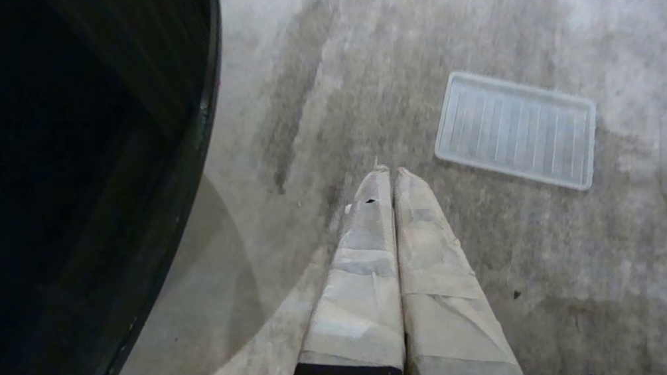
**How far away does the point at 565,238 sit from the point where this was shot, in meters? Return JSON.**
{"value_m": 0.676}

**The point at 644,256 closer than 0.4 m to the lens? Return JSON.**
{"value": false}

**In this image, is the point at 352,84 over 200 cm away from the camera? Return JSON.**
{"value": false}

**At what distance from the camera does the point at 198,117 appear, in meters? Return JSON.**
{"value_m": 0.280}

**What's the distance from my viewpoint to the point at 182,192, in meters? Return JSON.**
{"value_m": 0.259}

